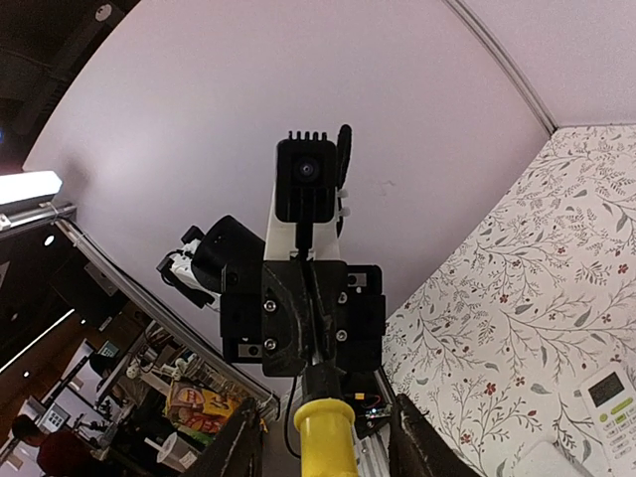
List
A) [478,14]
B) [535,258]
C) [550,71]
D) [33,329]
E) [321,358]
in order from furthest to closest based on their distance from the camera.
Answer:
[33,329], [478,14], [550,71], [535,258], [321,358]

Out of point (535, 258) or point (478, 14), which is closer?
point (535, 258)

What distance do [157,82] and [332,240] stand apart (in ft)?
2.10

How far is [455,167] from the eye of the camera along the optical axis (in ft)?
2.43

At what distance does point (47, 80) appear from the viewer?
1798mm

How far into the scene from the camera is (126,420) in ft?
8.33

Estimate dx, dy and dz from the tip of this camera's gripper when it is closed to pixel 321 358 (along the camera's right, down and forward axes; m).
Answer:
(-0.001, -0.008, 0.025)

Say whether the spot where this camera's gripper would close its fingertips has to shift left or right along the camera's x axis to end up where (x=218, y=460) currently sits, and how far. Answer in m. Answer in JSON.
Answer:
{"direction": "left", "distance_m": 0.023}

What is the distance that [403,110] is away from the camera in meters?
0.70

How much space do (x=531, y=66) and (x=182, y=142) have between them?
32.20 inches

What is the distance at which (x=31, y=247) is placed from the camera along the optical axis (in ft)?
8.55

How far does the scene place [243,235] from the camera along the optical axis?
11.12 inches

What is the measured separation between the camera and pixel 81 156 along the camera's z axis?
0.64 meters

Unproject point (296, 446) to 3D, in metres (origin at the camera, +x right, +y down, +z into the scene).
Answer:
(-0.048, 0.440, 0.619)

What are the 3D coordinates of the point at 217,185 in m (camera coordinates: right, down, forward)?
(-0.218, -0.109, 0.695)

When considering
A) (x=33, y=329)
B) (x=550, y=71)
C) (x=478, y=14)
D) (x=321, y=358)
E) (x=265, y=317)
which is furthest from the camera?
(x=33, y=329)

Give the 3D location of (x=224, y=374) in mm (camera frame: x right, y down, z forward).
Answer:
(-239, 344, 781)

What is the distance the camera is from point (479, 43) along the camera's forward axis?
682 mm

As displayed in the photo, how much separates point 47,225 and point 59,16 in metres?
2.21

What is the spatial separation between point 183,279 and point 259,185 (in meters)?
0.30

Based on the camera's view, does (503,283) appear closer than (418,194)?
Yes

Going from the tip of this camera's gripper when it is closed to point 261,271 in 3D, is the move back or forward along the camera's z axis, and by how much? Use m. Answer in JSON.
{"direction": "forward", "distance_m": 0.099}

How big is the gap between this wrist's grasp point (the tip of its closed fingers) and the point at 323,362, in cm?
2.2

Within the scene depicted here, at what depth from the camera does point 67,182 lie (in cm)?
64.6

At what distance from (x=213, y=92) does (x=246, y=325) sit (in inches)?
23.66

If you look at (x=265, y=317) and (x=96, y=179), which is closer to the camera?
(x=265, y=317)

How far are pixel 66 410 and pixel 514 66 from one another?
4057 mm
